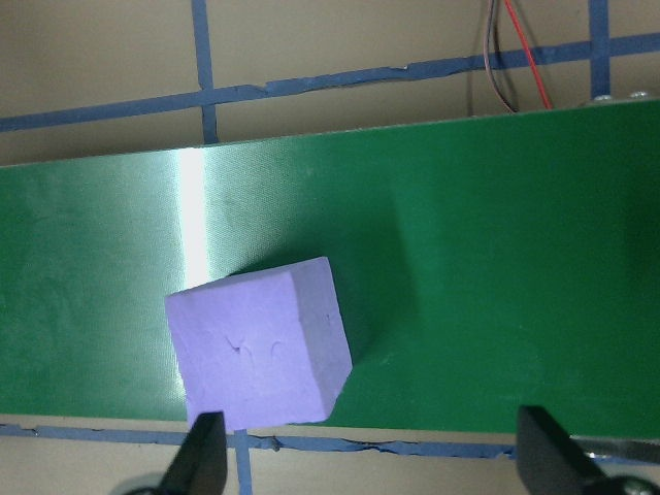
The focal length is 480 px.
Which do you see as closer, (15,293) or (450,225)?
(450,225)

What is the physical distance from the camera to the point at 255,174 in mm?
241

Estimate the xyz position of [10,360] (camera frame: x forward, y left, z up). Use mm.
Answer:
(285, 194, -68)

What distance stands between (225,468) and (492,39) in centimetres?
26.2

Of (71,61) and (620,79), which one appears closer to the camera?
(620,79)

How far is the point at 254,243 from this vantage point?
0.808 feet

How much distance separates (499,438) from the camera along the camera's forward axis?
0.30m

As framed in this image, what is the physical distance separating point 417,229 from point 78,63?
27.2 centimetres

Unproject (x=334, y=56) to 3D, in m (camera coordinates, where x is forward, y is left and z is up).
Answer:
(0.297, 0.000, 0.119)

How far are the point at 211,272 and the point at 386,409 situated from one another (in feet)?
0.38

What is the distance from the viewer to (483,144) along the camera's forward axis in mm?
215

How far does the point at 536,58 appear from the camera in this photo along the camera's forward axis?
0.897 ft

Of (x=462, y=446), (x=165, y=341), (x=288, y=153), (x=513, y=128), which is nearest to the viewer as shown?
(x=513, y=128)

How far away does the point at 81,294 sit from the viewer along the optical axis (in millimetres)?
271

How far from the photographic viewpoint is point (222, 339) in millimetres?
189

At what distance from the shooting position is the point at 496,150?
0.704ft

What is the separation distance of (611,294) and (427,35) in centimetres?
17.7

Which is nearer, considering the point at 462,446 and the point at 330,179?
the point at 330,179

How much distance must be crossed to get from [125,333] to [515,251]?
21.1 centimetres

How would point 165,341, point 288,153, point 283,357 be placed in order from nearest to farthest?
point 283,357, point 288,153, point 165,341

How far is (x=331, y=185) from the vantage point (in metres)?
0.23

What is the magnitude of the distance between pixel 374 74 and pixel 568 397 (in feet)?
0.68

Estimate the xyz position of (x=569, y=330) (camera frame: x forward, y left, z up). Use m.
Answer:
(0.218, -0.108, -0.038)
